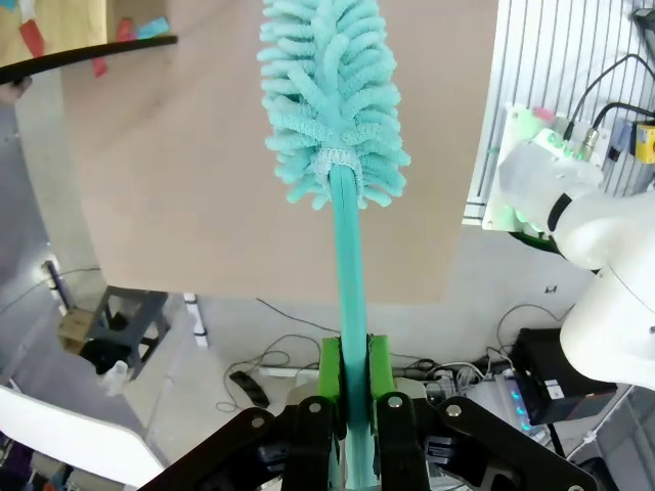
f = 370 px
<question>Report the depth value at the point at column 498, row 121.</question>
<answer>Roughly 22.1 inches.</answer>
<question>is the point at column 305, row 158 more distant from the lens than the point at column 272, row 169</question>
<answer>No</answer>
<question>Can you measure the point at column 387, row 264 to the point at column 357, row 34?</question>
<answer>About 17.6 inches, straight-line.</answer>
